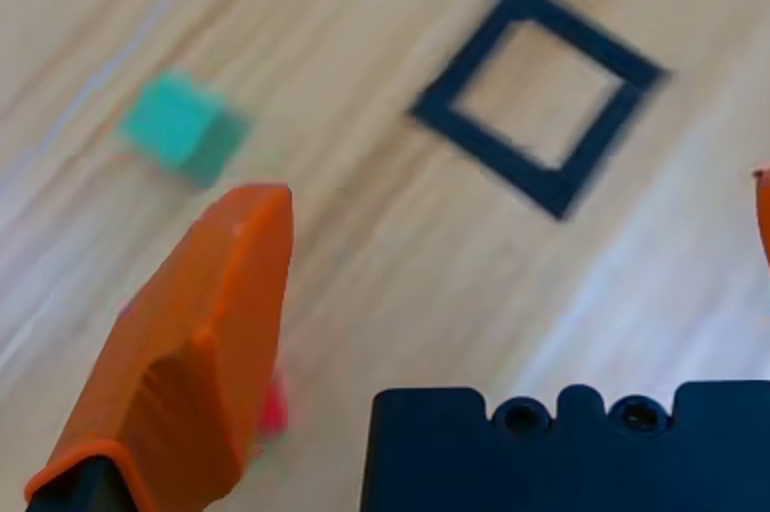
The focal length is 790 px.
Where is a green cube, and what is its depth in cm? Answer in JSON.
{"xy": [181, 125], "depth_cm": 38.5}
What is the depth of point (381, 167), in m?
0.41
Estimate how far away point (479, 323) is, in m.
0.39
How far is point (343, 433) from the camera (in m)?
0.38
